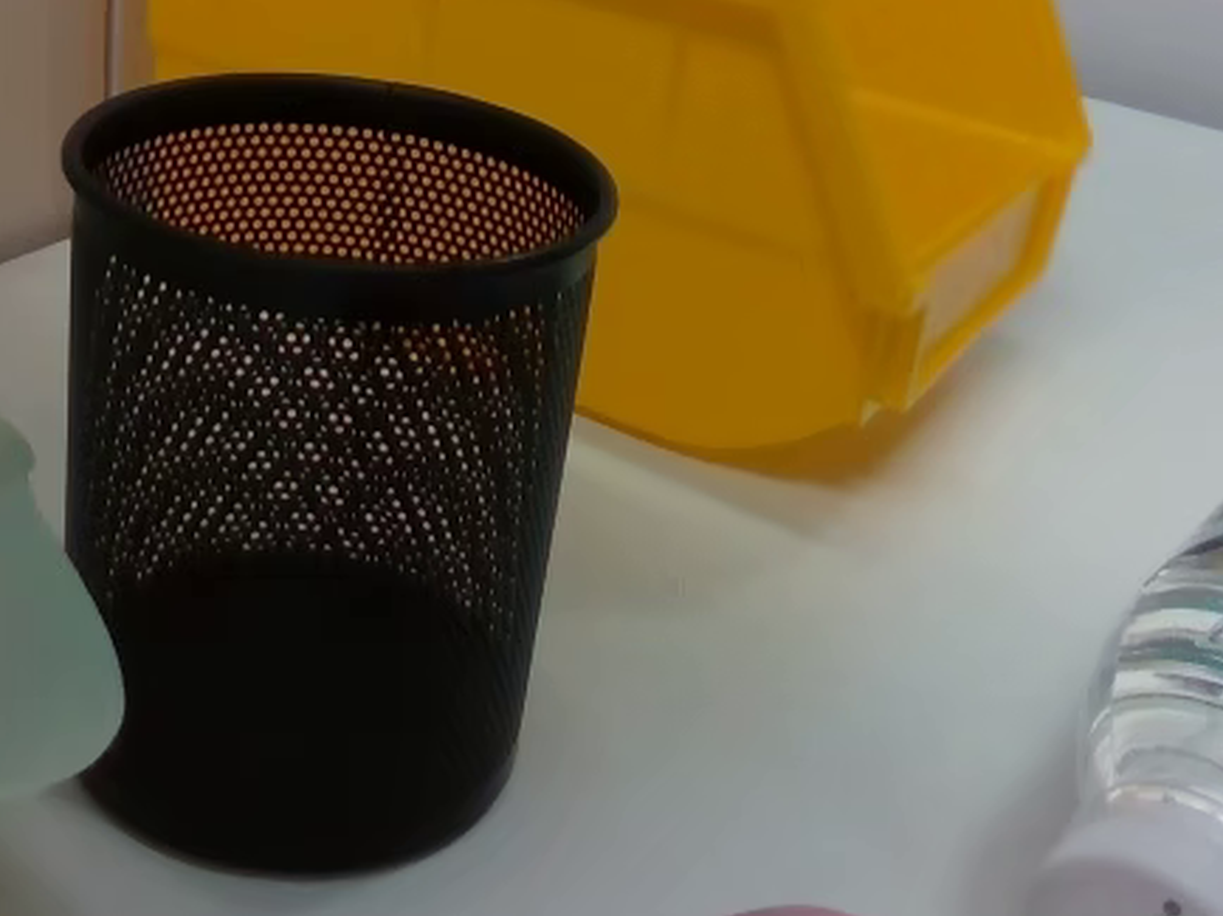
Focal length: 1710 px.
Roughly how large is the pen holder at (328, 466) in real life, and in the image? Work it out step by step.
True size ≈ 13.0 cm
Edges: (339, 77), (339, 875)
Size in the image = 875 − 77 = 798 px
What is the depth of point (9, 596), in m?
0.23
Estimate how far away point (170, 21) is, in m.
0.43
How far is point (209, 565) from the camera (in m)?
0.25
